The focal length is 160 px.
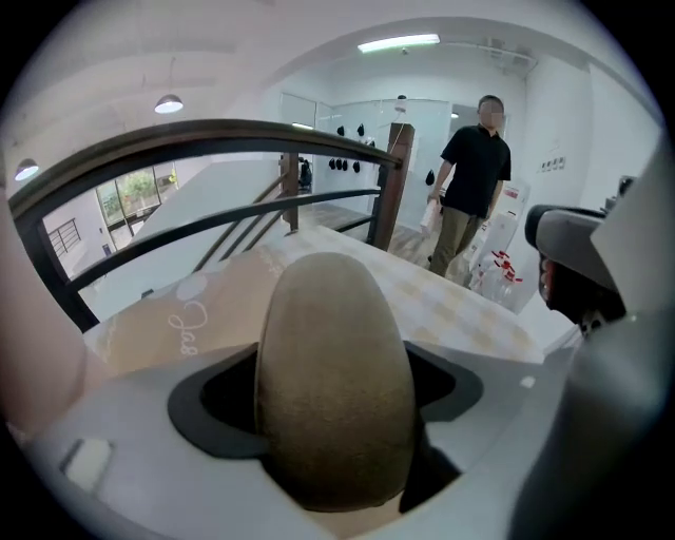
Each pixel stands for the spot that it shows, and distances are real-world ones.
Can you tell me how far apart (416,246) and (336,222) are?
1476 millimetres

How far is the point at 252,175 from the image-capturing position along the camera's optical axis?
166.6 centimetres

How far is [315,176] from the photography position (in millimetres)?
3666

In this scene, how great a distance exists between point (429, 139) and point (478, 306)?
323.6cm

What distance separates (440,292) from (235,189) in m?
2.135

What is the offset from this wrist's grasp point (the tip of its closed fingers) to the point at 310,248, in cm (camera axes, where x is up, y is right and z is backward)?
(9.7, -6.1, -24.6)

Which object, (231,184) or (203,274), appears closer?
(203,274)

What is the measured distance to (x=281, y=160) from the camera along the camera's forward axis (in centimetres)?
184.6

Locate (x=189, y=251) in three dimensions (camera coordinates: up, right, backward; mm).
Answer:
(181, -1609, -1410)

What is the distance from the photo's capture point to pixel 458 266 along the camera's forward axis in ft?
6.323

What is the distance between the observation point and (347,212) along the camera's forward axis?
3538 millimetres

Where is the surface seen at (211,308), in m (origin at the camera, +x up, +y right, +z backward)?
(-0.061, -0.182, -0.199)

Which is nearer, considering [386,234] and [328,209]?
[386,234]

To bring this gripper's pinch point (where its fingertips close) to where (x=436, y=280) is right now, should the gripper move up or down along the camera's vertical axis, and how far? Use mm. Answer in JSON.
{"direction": "up", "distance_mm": 28}

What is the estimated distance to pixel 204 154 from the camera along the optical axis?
25.8cm

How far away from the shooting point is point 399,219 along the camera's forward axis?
10.148ft

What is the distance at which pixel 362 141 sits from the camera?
2.847 meters

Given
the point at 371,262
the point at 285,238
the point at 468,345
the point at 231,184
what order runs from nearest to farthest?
the point at 468,345
the point at 371,262
the point at 285,238
the point at 231,184

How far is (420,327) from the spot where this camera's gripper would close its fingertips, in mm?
152

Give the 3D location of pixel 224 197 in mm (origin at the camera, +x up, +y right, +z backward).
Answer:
(808, -1264, -1536)

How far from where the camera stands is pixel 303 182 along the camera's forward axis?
4.821 metres

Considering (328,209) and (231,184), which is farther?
(328,209)

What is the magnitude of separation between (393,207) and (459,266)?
157.3 centimetres

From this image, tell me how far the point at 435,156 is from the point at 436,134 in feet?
1.302

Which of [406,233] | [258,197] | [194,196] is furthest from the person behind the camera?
[406,233]

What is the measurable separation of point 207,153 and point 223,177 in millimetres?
1682

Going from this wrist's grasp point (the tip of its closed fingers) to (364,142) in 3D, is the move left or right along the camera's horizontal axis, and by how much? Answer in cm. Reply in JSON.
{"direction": "right", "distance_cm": 63.5}
